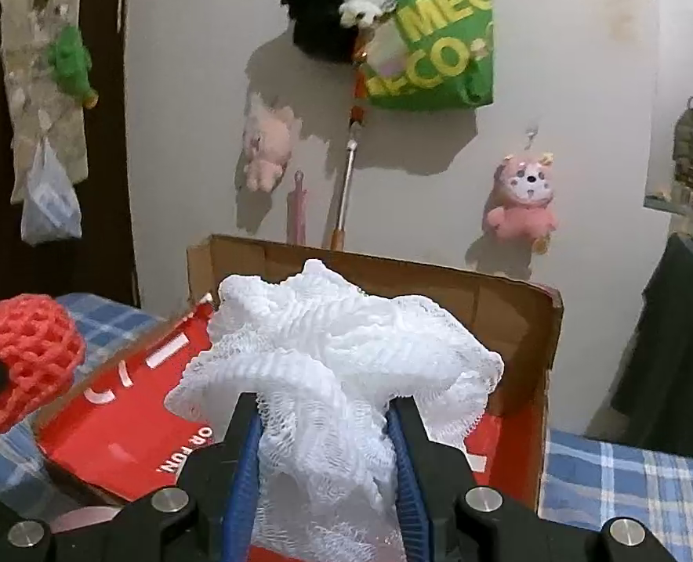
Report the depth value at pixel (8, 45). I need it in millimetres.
1067 mm.
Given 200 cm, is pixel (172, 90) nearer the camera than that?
Yes.
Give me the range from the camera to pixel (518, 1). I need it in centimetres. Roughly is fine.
106 cm.
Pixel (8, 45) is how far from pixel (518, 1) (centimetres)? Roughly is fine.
147 cm.
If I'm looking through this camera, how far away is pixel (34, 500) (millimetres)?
296 mm.
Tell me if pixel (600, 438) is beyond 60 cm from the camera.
Yes.
